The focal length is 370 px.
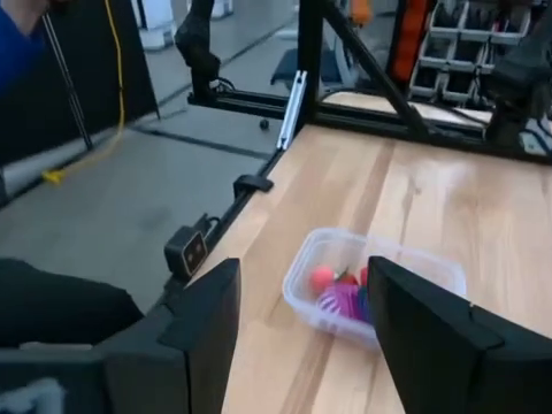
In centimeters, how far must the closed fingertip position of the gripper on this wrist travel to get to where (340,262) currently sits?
34.8

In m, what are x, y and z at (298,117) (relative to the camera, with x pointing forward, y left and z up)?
(0.735, -0.044, 0.176)

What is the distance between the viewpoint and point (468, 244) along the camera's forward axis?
49.5 centimetres

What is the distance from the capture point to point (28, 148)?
2083 millimetres

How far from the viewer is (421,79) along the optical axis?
2.218 m

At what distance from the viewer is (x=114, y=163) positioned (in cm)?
217.0

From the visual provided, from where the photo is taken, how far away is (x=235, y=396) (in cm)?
34.2

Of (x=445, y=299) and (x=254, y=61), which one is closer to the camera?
(x=445, y=299)

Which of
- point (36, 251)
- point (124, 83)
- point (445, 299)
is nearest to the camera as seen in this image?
point (445, 299)

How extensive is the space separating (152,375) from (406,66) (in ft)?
8.822

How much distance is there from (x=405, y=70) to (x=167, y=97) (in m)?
1.747

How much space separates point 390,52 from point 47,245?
232.9 centimetres

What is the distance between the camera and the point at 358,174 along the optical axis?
621mm

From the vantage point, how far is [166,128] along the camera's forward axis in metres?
2.503

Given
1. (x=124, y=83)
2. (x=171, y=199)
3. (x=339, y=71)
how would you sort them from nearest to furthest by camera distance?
(x=171, y=199) < (x=339, y=71) < (x=124, y=83)

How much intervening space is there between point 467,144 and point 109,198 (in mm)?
1731

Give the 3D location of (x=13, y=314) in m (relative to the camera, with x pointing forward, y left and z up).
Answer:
(0.680, 0.496, -0.203)

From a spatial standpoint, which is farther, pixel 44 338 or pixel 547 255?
pixel 44 338

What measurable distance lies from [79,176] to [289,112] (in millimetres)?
1785

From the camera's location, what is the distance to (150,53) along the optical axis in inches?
138.48

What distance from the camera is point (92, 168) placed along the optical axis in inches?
83.81

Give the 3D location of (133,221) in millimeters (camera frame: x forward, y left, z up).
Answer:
(1770, 685, -69)

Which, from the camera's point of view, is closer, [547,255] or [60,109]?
[547,255]

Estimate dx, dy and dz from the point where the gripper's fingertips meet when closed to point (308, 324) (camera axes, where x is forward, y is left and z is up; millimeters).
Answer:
(291, -27, -108)

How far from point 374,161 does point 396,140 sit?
9.1 cm

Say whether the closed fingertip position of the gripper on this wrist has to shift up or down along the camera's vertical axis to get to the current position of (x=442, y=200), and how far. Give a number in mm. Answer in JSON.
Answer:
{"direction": "up", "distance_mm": 29}

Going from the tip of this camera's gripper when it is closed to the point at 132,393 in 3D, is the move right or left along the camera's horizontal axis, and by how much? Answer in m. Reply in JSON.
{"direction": "left", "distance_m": 0.024}
